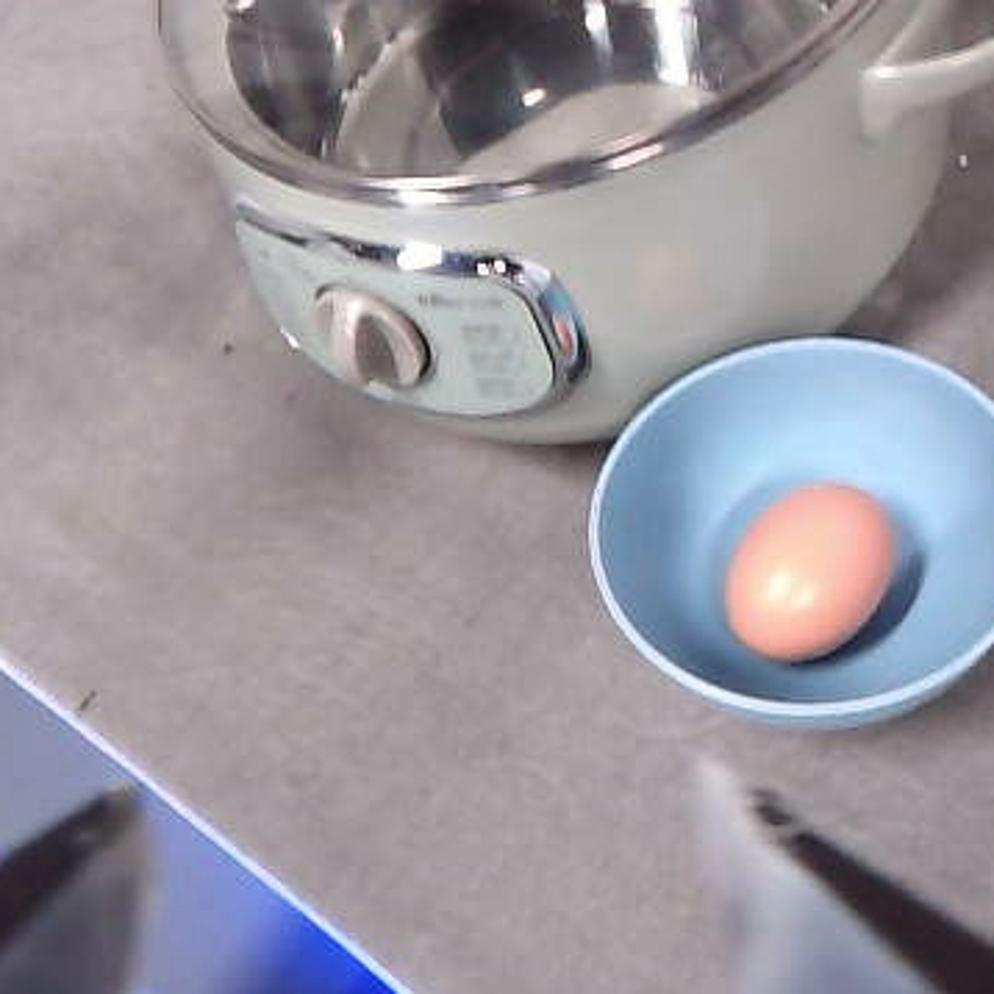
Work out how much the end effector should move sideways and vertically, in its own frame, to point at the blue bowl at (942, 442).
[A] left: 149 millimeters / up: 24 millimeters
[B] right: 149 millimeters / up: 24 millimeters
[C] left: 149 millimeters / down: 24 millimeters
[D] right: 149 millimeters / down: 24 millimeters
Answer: D
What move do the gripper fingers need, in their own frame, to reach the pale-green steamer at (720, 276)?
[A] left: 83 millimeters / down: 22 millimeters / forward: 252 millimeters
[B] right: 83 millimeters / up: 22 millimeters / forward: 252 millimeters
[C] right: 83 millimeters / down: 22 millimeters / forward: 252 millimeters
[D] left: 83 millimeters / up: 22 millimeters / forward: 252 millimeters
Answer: B
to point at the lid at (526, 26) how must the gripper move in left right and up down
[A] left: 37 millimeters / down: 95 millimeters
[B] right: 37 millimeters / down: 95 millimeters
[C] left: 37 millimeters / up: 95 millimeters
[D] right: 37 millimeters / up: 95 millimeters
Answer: D
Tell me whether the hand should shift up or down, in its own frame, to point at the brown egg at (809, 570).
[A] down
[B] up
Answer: A
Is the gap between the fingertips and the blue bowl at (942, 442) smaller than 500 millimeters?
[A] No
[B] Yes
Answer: B
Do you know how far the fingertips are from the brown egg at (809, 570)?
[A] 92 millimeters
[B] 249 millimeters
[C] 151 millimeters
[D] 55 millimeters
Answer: B
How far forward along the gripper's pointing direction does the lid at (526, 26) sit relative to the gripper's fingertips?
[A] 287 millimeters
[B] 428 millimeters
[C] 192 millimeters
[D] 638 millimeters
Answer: B
